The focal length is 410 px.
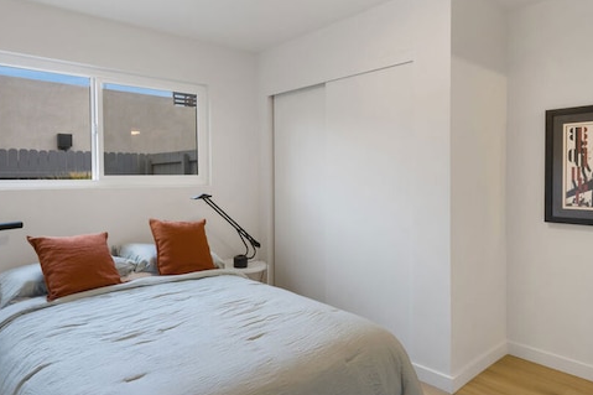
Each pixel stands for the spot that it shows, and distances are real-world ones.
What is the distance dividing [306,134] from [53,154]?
6.42ft

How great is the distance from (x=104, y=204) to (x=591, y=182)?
3.37m

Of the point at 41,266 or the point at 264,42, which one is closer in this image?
the point at 41,266

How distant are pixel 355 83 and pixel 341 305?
170cm

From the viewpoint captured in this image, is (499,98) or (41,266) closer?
(41,266)

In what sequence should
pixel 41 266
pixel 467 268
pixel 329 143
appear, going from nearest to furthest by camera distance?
pixel 41 266 < pixel 467 268 < pixel 329 143

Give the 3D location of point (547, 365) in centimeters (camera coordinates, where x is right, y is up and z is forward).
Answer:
(176, -118, 296)

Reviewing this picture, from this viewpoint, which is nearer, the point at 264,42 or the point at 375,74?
the point at 375,74

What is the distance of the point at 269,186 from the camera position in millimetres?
3867

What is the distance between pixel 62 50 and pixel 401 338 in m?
3.10

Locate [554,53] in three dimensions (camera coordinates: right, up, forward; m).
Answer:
(1.74, 0.97, 2.90)

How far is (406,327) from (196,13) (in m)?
2.66

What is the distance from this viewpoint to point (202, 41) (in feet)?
11.6

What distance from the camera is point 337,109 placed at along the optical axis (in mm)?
3203

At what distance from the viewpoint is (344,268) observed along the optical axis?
3214 mm

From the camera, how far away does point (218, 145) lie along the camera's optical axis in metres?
3.68

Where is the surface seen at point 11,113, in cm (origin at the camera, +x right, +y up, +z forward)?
(-195, 58, 275)

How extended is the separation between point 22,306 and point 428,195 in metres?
2.39

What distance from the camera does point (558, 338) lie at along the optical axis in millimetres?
2933

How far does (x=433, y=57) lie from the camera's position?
8.54ft

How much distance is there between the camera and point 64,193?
2.86 m

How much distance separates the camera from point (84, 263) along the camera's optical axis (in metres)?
2.36

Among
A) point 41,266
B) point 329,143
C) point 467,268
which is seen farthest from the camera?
point 329,143
